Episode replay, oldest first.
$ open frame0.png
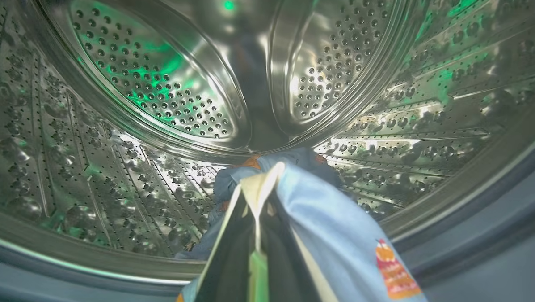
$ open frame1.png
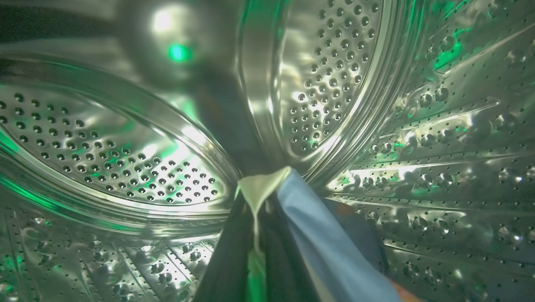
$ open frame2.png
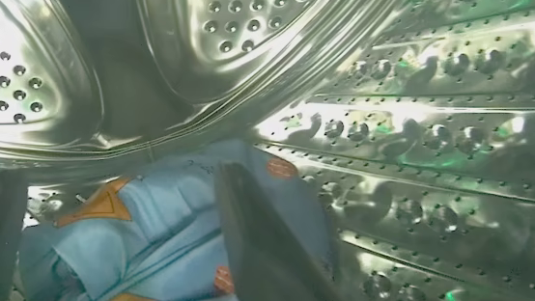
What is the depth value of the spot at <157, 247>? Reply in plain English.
236 mm.

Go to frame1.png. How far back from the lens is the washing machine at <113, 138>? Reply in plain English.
Roughly 262 mm.

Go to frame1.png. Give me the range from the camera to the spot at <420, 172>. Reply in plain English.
Roughly 236 mm.

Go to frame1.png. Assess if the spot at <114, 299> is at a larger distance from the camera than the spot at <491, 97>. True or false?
true

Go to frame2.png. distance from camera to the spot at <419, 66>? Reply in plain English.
Close to 325 mm.

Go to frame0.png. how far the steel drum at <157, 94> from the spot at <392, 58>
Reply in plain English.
Roughly 390 mm.

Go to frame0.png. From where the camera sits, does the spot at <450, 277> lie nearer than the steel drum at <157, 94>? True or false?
true

